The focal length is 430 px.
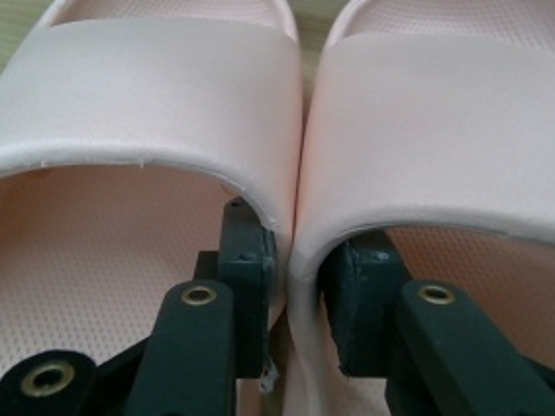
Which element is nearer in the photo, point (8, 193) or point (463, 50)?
point (463, 50)

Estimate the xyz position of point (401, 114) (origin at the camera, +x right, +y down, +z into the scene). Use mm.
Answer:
(27, -20, 94)

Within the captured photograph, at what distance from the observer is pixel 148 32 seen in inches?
4.66

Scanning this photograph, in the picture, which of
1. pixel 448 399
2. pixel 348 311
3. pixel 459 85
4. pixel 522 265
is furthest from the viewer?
pixel 522 265

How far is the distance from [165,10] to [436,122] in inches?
5.29

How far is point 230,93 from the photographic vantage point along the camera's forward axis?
0.100m

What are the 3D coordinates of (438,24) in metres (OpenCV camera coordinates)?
(0.058, -0.066, 0.155)

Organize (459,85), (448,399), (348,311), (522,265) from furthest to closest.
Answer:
1. (522,265)
2. (459,85)
3. (348,311)
4. (448,399)

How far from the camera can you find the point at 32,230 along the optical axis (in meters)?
0.152

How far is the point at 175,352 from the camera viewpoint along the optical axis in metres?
0.057

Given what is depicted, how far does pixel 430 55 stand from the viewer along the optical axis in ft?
0.373

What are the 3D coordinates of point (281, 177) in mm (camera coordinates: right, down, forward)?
(1, -7, 93)

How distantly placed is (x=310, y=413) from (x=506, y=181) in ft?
0.234

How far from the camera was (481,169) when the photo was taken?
0.082 meters

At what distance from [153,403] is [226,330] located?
16mm

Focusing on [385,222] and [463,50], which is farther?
[463,50]

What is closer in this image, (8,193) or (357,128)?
(357,128)

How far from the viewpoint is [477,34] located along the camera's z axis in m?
0.153

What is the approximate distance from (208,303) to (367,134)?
0.166 ft

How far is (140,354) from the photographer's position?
0.215 ft

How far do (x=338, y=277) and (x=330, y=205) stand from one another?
0.047 ft

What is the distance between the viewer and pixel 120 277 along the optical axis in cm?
15.5

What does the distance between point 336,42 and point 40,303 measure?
5.29 inches
